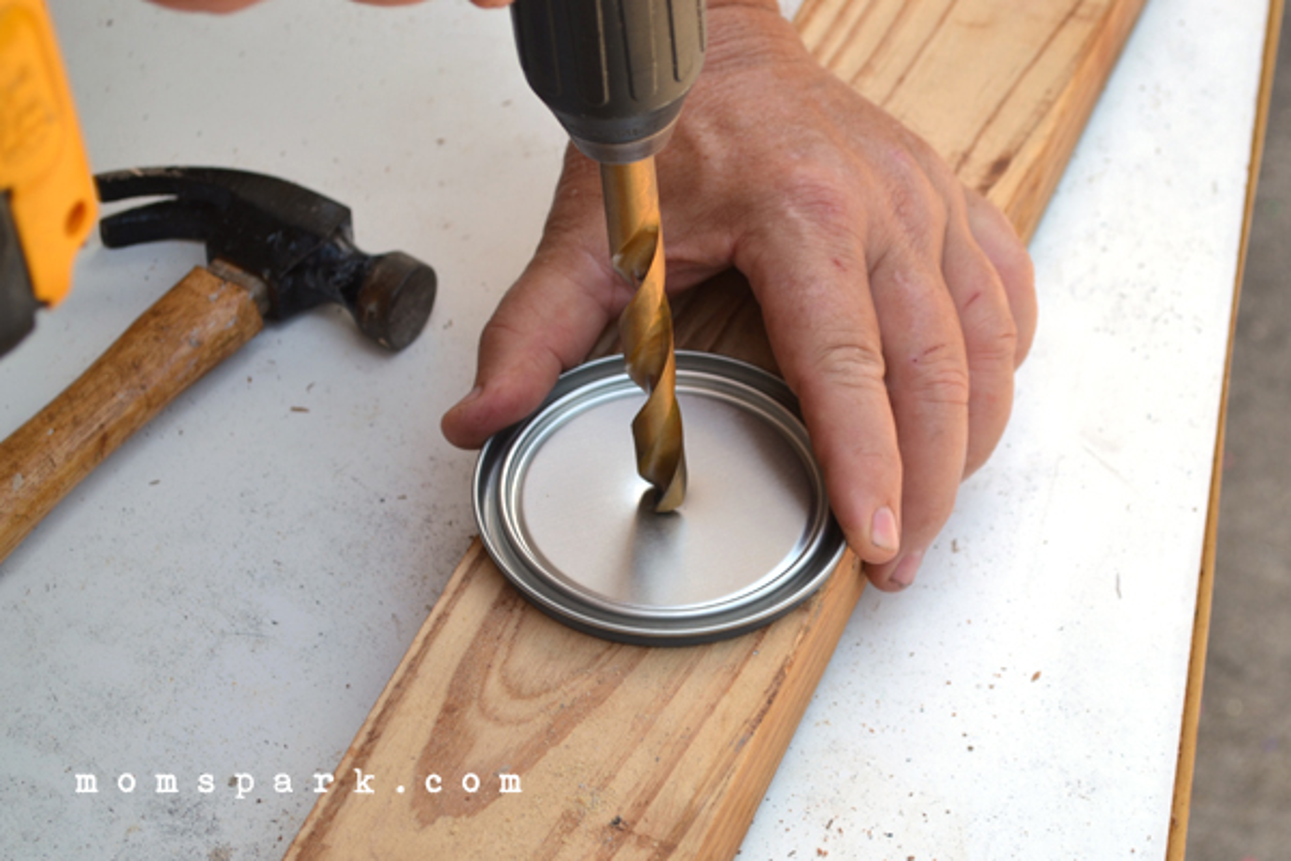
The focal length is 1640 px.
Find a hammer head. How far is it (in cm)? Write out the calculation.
Pixel: (274, 242)
Endpoints: (97, 177), (429, 306)
Size in the image = √((429 − 97)² + (306 − 177)²) = 356 px
Actual size ≈ 11.2 cm
Distance from the camera = focal length × actual size ÷ size in the image = 1640 × 11.2 ÷ 356 = 51.6 cm
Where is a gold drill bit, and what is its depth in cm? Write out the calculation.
Pixel: (648, 321)
Endpoints: (627, 166), (665, 511)
Size in the image = √((665 − 627)² + (511 − 166)²) = 347 px
Actual size ≈ 8.2 cm
Distance from the camera = focal length × actual size ÷ size in the image = 1640 × 8.2 ÷ 347 = 38.8 cm
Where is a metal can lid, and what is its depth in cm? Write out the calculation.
Pixel: (637, 549)
Endpoints: (478, 502), (831, 515)
Size in the image = √((831 − 478)² + (515 − 502)²) = 353 px
Actual size ≈ 9.2 cm
Distance from the camera = focal length × actual size ÷ size in the image = 1640 × 9.2 ÷ 353 = 42.7 cm
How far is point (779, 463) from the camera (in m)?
0.44
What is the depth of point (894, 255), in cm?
46.8
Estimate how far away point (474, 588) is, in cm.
41.5
